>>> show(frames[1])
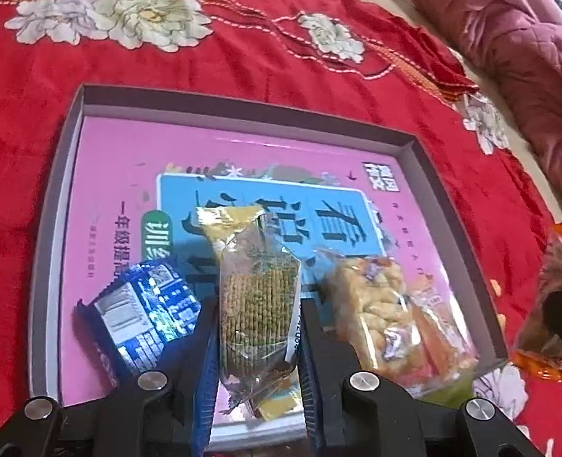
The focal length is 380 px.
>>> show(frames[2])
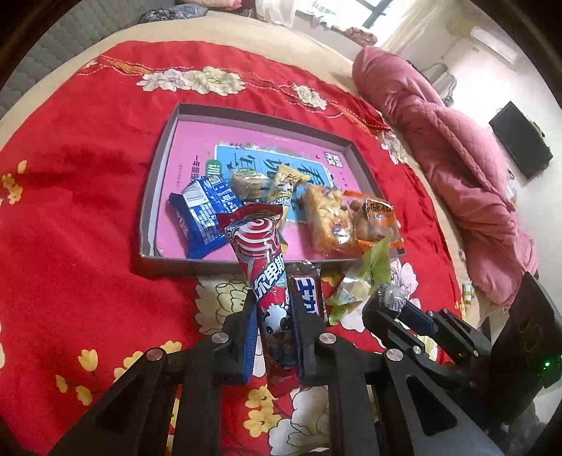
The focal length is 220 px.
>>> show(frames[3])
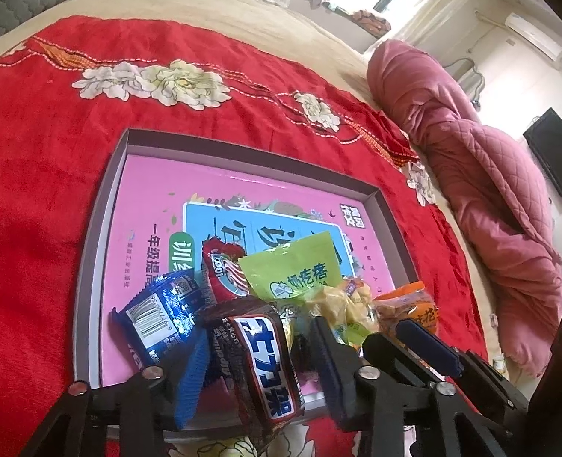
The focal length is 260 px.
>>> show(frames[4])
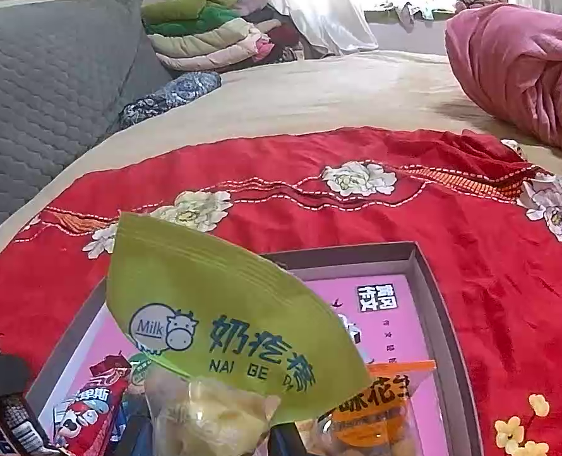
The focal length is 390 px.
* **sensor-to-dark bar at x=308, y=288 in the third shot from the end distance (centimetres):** 17.1
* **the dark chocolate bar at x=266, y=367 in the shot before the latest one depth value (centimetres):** 10.1
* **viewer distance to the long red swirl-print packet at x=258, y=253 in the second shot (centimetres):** 11.0
